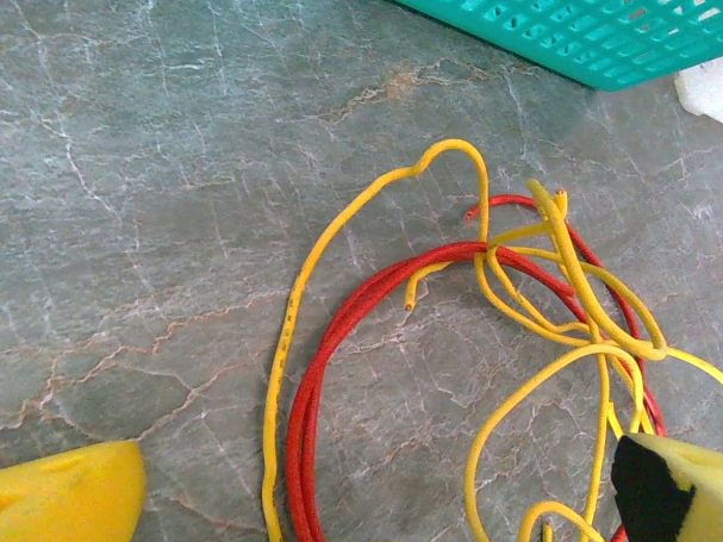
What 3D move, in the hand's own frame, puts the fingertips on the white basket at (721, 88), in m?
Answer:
0.192 m right, 0.058 m up, 0.221 m forward.
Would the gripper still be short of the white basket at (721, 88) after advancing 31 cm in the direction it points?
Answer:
No.
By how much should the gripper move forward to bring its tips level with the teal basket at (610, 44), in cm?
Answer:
14.7 cm.
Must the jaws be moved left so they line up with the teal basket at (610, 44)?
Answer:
No.
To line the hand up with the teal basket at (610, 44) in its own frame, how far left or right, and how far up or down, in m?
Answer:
0.093 m right, 0.079 m up.
